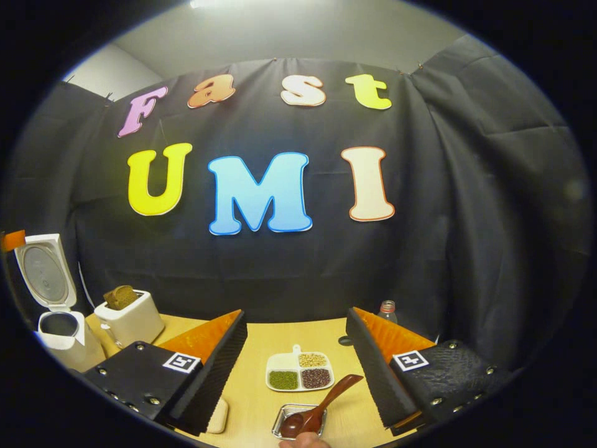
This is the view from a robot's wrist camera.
Estimate depth: pixel (245, 370). Give it in centimeters. Round it. approximately 35 centimeters
pixel (226, 185) or the wooden table located at (269, 339) nearer to camera the wooden table located at (269, 339)
What is the depth value of pixel (396, 248) in centimeters? Round it. approximately 68 centimeters
Check whether the distance from the camera to pixel (398, 262) exceeds 32 centimeters. yes
Please determine whether pixel (173, 159) is closer to the camera than pixel (353, 368). no
Could you estimate how far pixel (426, 289) is from the camera in centimeters? Round it. approximately 61 centimeters
What is the direct line distance between pixel (426, 289) and the wooden table located at (269, 339) in centimeters? Round it. approximately 59 centimeters
Compute the norm of the vector from pixel (398, 262) to pixel (245, 370). Give it in centimeters. Round it. approximately 65 centimeters
